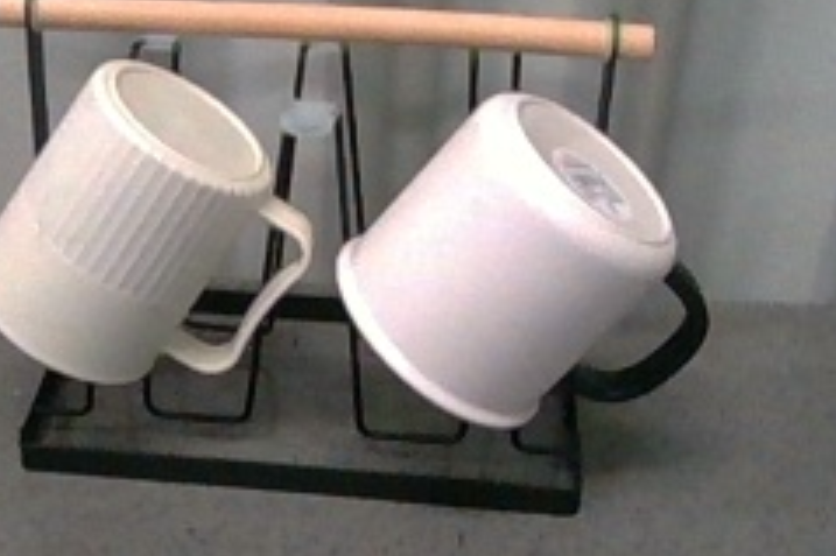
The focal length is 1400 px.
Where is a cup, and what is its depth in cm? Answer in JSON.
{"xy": [148, 180], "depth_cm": 47.8}
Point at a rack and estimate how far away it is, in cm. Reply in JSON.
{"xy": [306, 421], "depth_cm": 59.2}
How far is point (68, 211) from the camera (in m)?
0.493
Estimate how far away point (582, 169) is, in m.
0.481
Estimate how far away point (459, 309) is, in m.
0.477
